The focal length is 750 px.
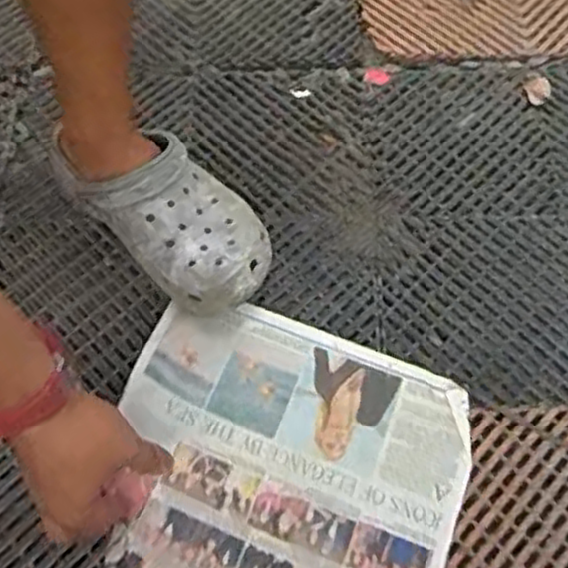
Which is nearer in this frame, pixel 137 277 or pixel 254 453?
pixel 254 453

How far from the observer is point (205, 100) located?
0.87 meters

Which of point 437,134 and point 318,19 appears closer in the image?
point 437,134

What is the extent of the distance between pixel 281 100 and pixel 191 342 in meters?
0.32

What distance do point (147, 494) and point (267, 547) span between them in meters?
0.11

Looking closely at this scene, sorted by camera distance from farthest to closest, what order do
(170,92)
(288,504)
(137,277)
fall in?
(170,92), (137,277), (288,504)

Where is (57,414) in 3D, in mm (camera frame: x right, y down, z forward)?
(-147, 83, 501)

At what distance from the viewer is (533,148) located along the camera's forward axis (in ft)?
2.67

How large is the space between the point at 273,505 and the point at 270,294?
20.0cm

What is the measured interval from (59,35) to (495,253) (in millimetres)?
462

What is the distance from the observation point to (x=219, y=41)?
89.8cm

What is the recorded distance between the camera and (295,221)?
787 mm

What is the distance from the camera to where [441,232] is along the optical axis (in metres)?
0.77

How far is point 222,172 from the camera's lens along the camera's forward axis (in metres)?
0.82

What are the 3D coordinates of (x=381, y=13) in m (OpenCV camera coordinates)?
(0.122, -0.339, 0.911)

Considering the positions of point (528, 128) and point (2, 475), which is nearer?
point (2, 475)

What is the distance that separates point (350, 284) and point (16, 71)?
0.48 m

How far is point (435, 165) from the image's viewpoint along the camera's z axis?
2.658 feet

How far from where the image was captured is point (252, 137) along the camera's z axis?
841 mm

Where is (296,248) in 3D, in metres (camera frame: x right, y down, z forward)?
(0.013, -0.037, 0.775)

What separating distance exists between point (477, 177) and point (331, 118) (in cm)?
17.7

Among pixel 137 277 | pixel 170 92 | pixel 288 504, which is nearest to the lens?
pixel 288 504

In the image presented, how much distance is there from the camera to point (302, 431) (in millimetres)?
692
